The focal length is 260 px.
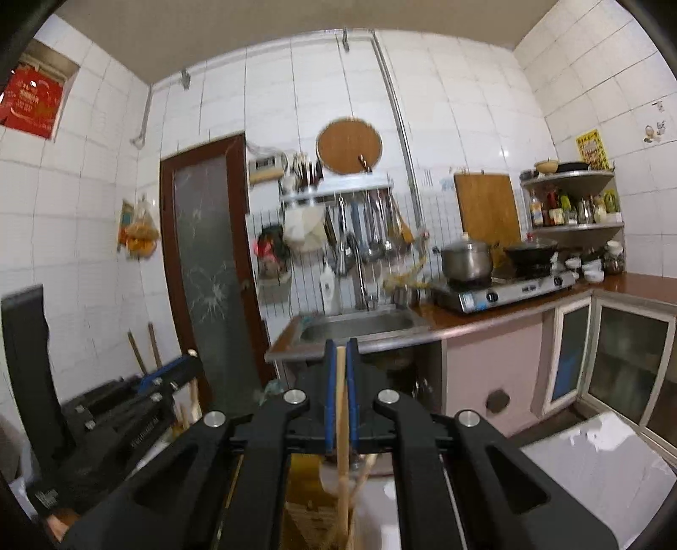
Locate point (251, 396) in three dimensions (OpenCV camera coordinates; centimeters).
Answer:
(-56.7, 77.0, 150.3)

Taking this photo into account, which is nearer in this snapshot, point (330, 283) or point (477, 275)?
point (477, 275)

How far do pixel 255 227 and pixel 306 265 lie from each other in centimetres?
36.3

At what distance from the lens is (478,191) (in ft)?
4.402

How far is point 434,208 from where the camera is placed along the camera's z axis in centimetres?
136.8

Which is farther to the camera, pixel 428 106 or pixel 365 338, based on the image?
pixel 428 106

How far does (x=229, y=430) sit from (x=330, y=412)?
0.032 m

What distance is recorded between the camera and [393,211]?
133.3 centimetres

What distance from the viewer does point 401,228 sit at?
4.338 feet

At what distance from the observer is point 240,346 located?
1469 millimetres

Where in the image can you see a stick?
[341,422]

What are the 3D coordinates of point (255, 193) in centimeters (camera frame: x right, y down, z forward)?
(-47.5, -47.5, 137.0)

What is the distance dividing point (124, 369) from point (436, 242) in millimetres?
1999

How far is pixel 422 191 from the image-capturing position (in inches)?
53.70

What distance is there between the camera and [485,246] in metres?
0.995

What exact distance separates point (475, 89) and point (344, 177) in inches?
48.78

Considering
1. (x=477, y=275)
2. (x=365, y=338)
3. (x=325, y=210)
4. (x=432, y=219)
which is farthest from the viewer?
(x=432, y=219)

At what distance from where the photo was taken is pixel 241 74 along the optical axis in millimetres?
1300
